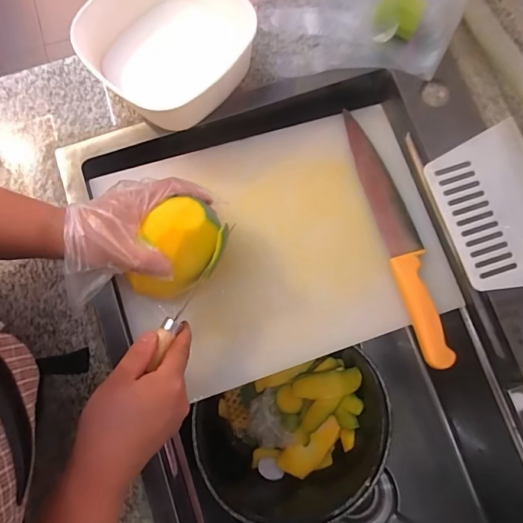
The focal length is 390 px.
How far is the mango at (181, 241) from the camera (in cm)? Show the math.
Edge pixels: (190, 196), (158, 299)
Real size across the view ≈ 10.2 cm
Apparent size = √((190 - 158)² + (299 - 196)²) = 108 px
Distance = focal length × real size / apparent size = 390 × 10.2 / 108 = 36.8 cm
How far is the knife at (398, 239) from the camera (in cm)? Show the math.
Edge pixels: (351, 115), (441, 369)
Real size across the view ≈ 31.2 cm
Apparent size = √((441 - 351)² + (369 - 115)²) = 269 px
Distance = focal length × real size / apparent size = 390 × 31.2 / 269 = 45.2 cm
